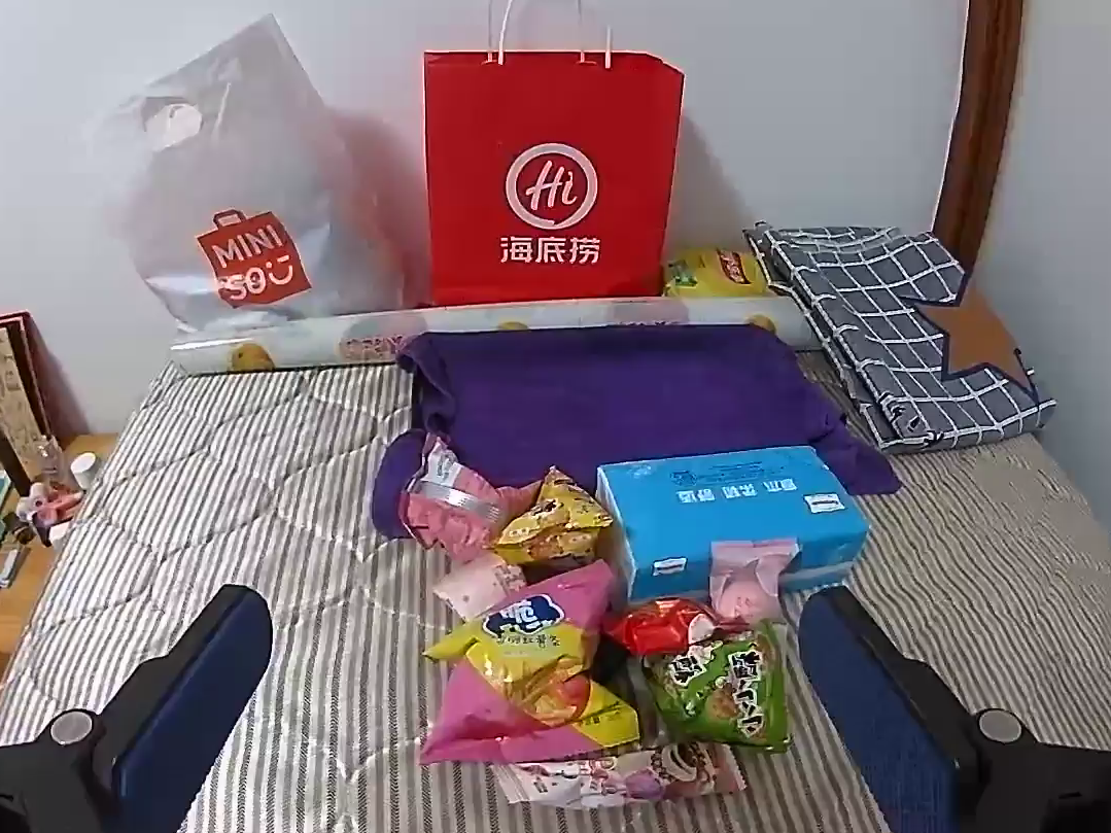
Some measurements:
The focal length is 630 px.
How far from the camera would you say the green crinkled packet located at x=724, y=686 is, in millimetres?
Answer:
259 mm, roughly.
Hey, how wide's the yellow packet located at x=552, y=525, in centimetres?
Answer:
That'd be about 4.4 cm.
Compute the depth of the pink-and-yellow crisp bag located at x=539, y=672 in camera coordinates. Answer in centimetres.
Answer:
About 26.6 cm.
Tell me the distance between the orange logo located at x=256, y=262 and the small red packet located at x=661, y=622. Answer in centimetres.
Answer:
46.4 cm or so.
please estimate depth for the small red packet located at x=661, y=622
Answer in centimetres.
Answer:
The small red packet located at x=661, y=622 sits about 29.8 cm away.
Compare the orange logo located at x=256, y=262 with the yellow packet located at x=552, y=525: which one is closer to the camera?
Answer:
I'd say the yellow packet.
